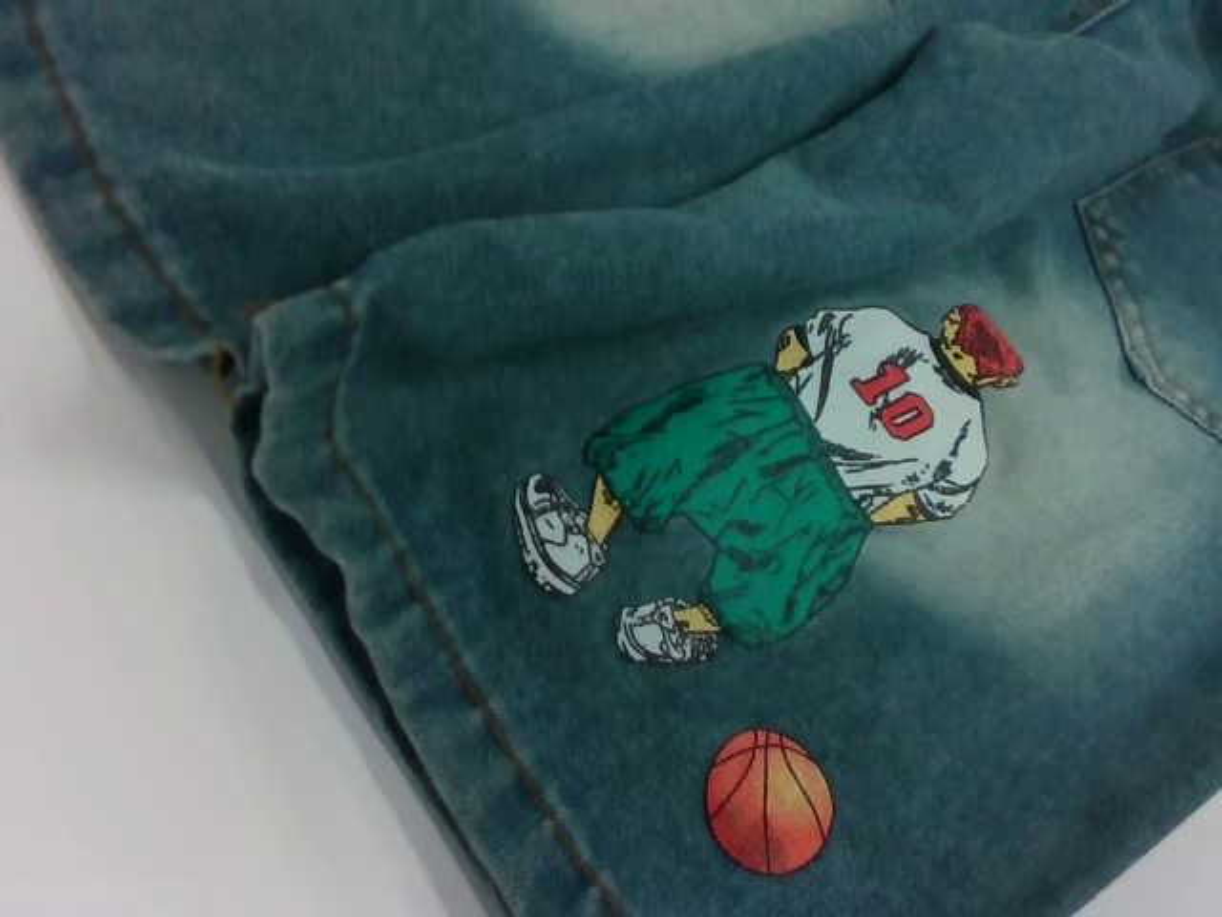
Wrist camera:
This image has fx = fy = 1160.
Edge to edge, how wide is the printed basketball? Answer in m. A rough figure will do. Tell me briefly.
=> About 0.03 meters, judging by the image.
